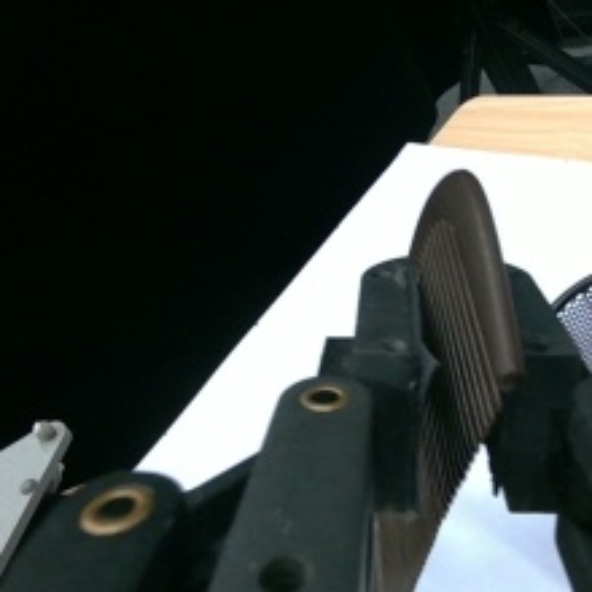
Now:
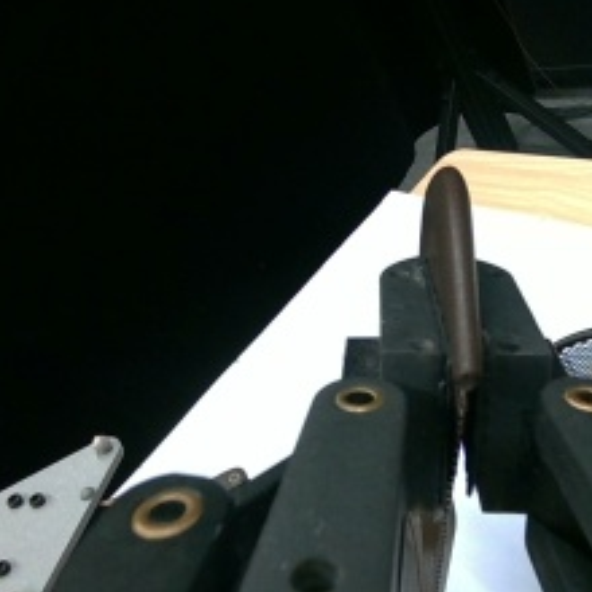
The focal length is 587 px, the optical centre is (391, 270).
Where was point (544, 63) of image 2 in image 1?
[569, 9]
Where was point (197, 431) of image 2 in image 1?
[220, 397]
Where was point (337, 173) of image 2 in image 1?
[358, 137]
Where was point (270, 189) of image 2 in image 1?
[291, 157]
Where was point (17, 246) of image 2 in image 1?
[43, 224]
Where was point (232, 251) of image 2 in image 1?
[256, 221]
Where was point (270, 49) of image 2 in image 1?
[282, 12]
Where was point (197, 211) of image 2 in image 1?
[219, 182]
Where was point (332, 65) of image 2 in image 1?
[347, 25]
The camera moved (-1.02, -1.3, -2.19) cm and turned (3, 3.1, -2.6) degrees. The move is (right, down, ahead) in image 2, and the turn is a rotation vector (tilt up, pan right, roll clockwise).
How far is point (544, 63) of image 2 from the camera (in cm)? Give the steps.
Match in image 1: (569, 9)
Lens distortion: small
With the camera's turn undone = (569, 9) rotated by (-3, -3.1, 2.6) degrees = (542, 56)
Shift in y = 56 - 63 = -7 px, too small to triangulate
Depth ≈ 165.2 cm
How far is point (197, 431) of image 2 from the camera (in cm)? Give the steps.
Match in image 1: (220, 397)
Lens distortion: small
With the camera's turn undone = (220, 397) rotated by (-3, -3.1, 2.6) degrees = (176, 423)
Shift in x = 176 - 197 = -21 px
Pixels from centre = 176 - 391 = -215 px
Depth = (focal length × move right - pixels from centre × move ahead) / shift = (587 × (-1.02) - (-215) × (-2.19)) / (-21) = (-598.74 - 470.85) / (-21) = -1069.59 / (-21) = 50.9 cm
